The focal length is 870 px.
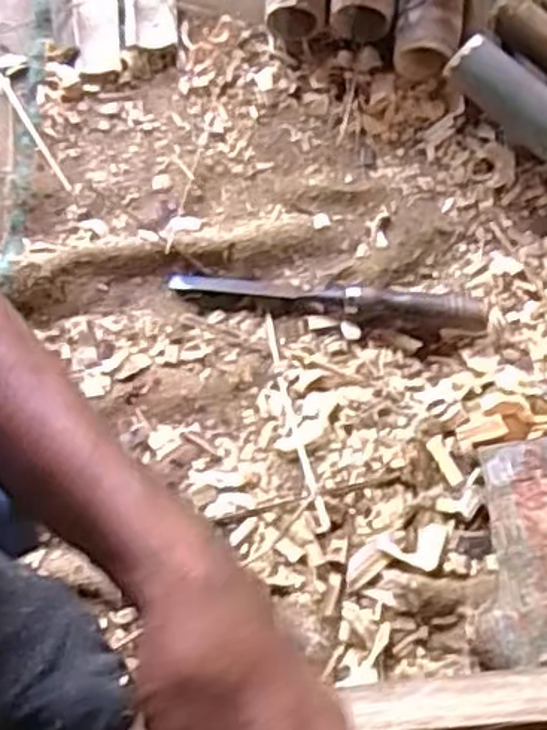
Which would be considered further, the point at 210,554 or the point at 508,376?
the point at 508,376

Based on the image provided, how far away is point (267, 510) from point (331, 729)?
29.3 cm

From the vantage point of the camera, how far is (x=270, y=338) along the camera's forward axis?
0.671m

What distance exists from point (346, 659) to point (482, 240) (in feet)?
1.091

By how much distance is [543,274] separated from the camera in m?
0.694

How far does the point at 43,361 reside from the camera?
1.216 ft

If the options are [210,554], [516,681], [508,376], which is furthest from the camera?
[508,376]

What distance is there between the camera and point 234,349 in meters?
0.669

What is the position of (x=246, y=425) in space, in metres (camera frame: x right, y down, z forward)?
(-0.020, 0.042, 0.656)

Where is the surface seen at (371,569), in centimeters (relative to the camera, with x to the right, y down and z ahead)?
(6.8, 13.9, 62.7)

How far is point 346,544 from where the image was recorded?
633 mm

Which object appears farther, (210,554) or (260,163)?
(260,163)

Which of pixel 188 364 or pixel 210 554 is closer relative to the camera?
pixel 210 554

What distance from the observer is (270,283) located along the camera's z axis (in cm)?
68.3

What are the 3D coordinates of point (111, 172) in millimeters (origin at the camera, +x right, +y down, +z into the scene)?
(-134, -160, 704)

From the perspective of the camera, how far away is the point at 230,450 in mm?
650

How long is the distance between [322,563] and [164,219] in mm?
291

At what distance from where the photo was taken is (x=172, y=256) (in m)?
0.680

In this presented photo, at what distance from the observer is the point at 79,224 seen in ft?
2.265

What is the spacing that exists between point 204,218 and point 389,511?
269mm

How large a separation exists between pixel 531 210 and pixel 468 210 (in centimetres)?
5.3

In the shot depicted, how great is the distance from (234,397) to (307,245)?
135 mm

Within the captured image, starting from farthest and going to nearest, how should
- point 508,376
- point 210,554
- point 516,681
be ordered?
1. point 508,376
2. point 516,681
3. point 210,554
